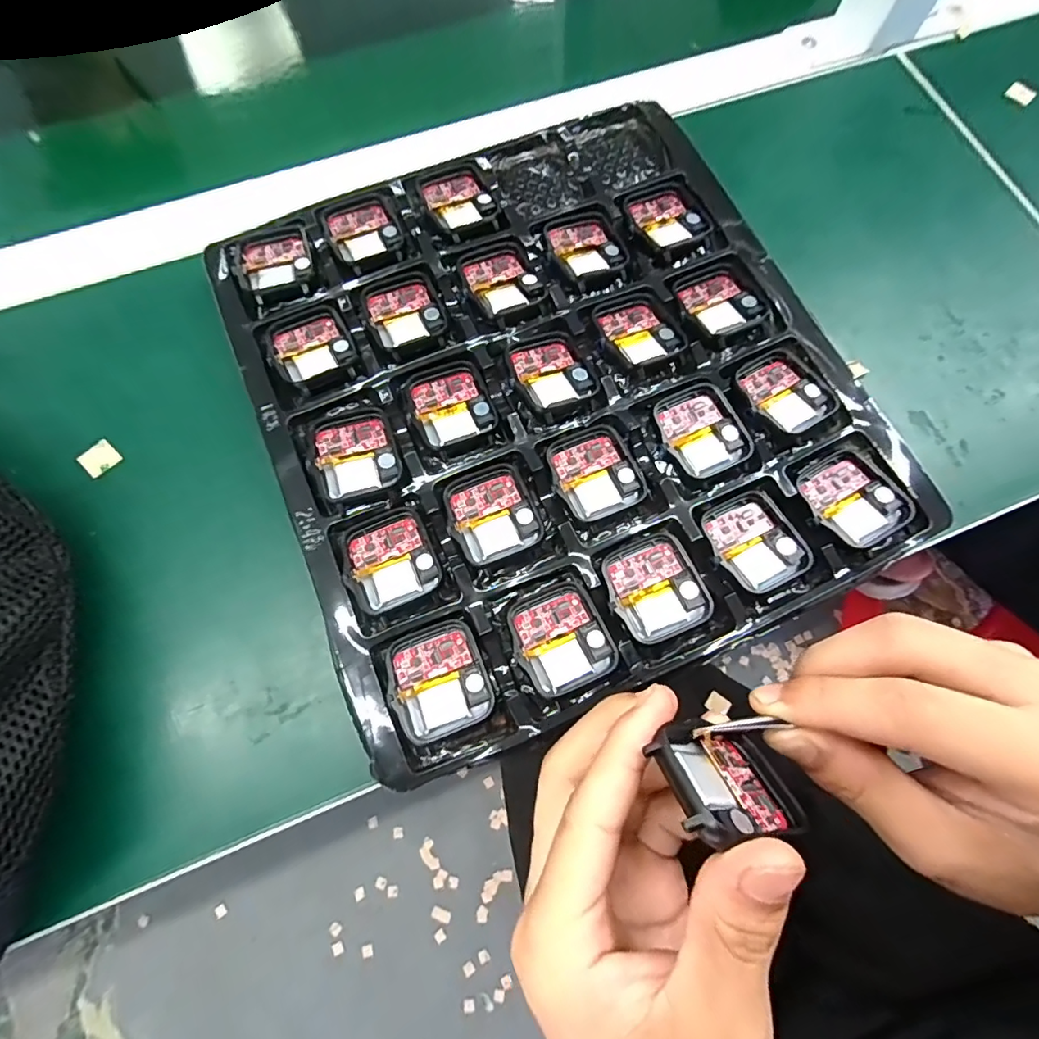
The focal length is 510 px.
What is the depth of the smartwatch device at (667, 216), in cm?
26.8
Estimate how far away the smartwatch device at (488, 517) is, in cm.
22.6
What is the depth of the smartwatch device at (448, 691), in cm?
20.4
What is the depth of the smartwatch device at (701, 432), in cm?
23.6
